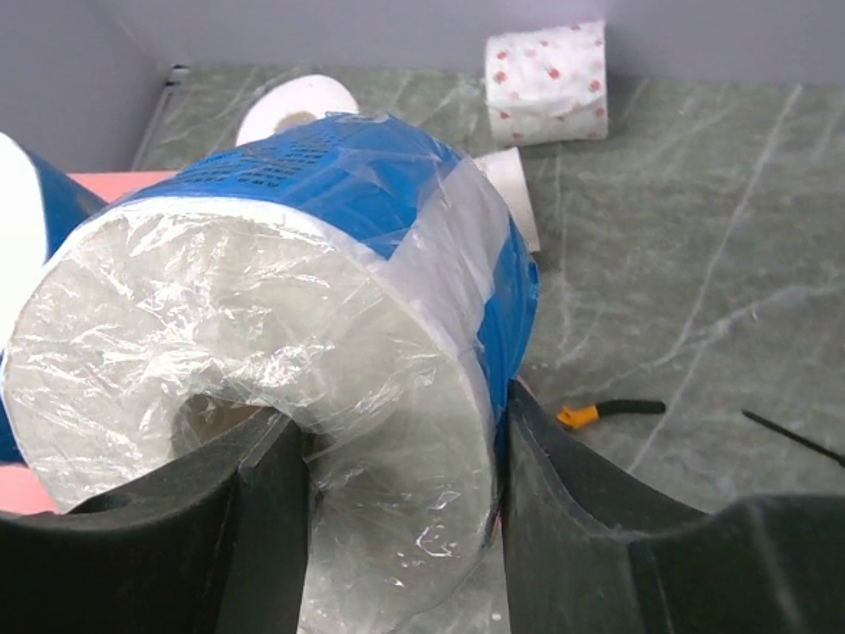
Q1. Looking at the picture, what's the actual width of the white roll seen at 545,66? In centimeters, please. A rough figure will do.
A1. 11

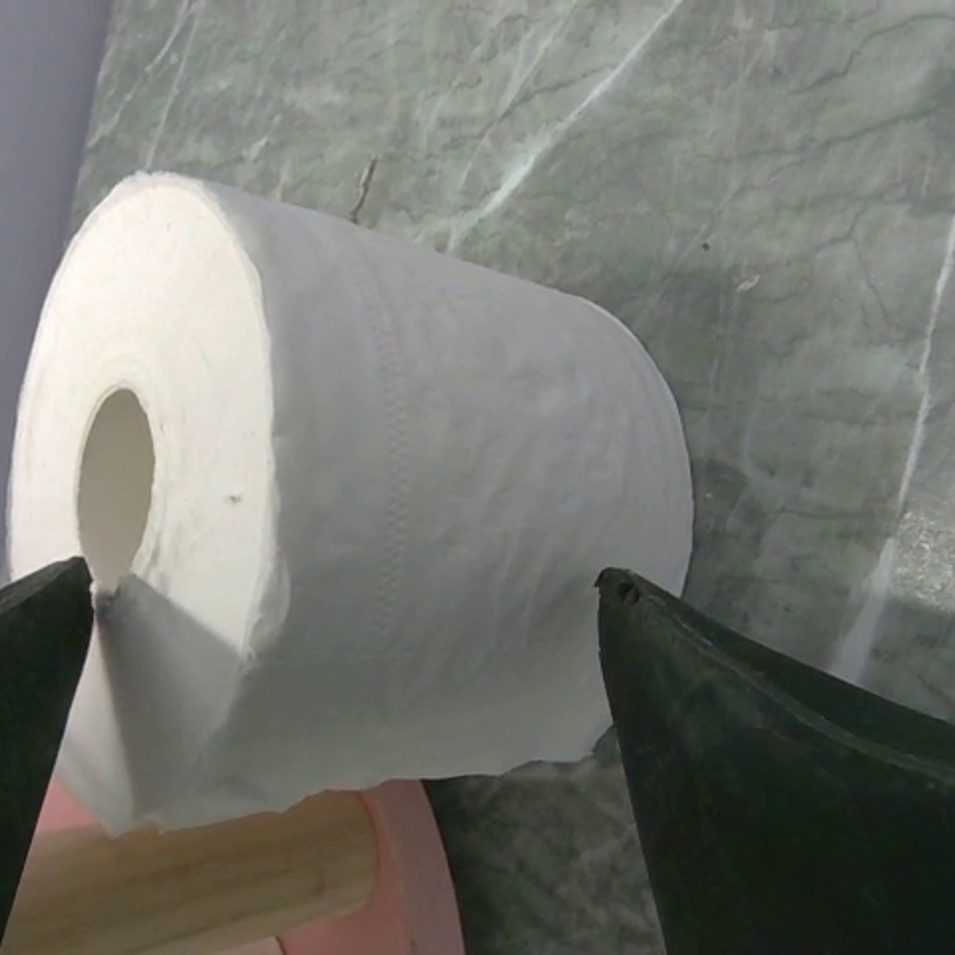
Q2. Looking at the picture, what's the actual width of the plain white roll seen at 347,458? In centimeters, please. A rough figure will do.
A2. 10

